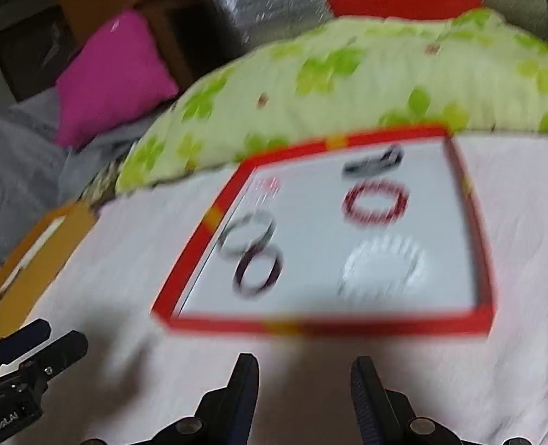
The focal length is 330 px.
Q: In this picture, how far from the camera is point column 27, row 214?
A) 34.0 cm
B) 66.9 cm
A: B
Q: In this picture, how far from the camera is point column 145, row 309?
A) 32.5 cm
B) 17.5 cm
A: A
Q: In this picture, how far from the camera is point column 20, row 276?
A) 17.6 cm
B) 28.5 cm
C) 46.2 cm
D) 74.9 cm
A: C
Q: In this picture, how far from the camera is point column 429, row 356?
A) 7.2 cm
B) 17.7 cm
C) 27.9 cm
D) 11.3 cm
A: B
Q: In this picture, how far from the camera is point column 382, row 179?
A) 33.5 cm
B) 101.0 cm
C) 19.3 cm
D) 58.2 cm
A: A
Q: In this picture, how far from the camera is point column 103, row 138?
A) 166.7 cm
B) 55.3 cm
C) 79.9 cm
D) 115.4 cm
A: C
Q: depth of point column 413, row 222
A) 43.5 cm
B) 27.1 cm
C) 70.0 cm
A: B
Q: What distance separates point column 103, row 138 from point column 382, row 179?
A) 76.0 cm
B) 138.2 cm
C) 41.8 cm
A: A
